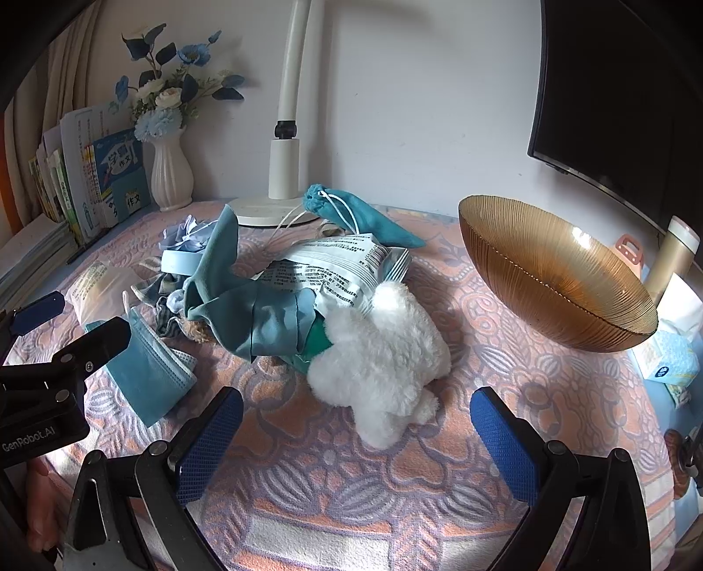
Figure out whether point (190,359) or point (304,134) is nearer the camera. point (190,359)
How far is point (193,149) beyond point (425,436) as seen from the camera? 26.9 centimeters
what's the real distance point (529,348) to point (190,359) 27.4 centimeters
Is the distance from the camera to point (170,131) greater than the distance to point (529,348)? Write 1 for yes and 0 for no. 1
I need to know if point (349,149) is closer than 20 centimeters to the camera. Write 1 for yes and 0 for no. 0
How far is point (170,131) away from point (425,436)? 57.6 centimeters
